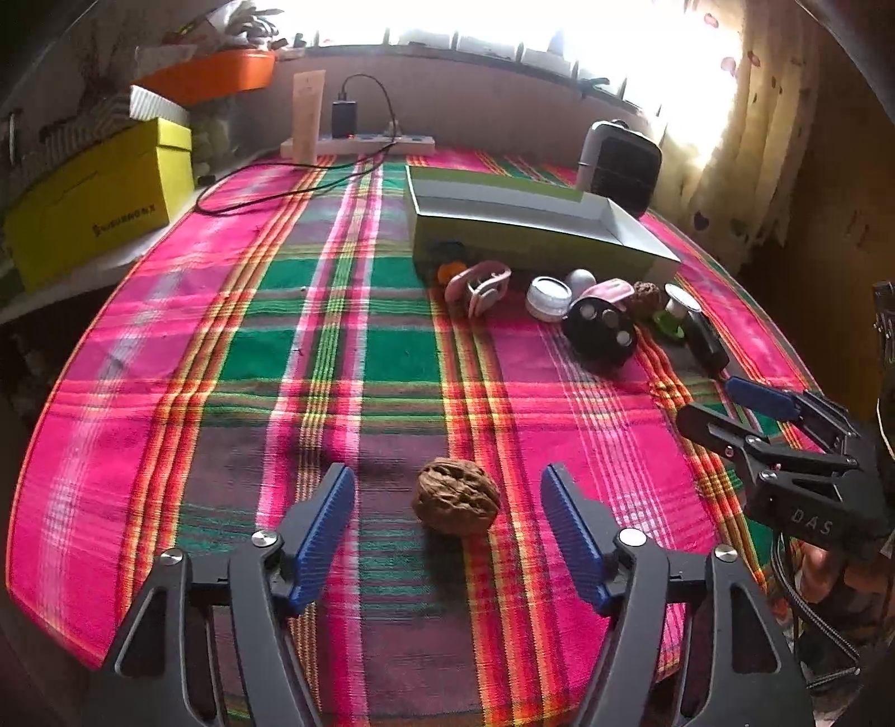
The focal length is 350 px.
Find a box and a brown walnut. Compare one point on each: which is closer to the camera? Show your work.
Box: at (510, 205), depth: about 34.1 cm
Brown walnut: at (455, 498), depth: about 10.4 cm
Comparison: 10.4 < 34.1
Closer: brown walnut
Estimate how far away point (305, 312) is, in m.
0.18
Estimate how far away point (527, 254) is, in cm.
23.5
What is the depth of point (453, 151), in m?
0.54
